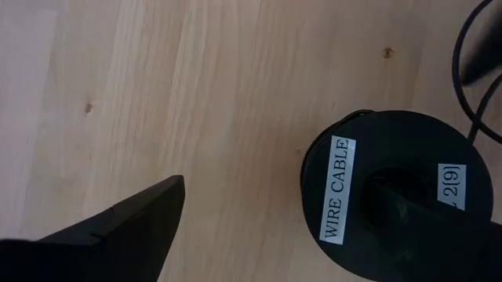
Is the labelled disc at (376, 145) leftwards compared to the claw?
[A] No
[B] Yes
A
